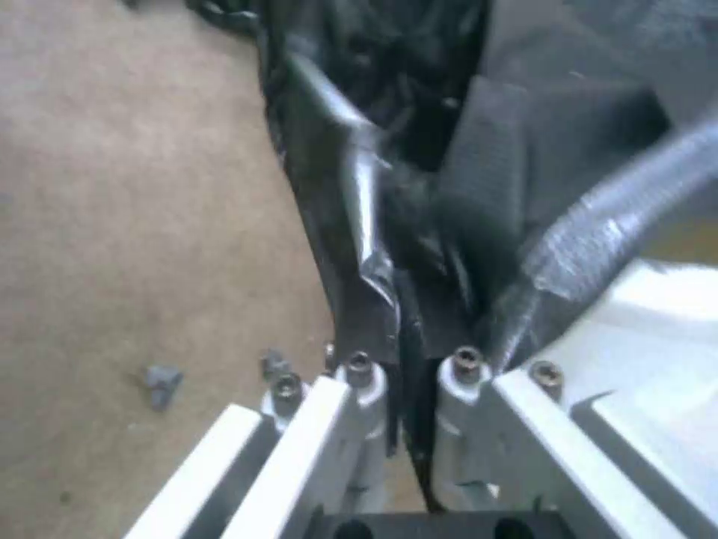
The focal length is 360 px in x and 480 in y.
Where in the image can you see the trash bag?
[373, 261]

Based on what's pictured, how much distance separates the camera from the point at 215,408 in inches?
19.91
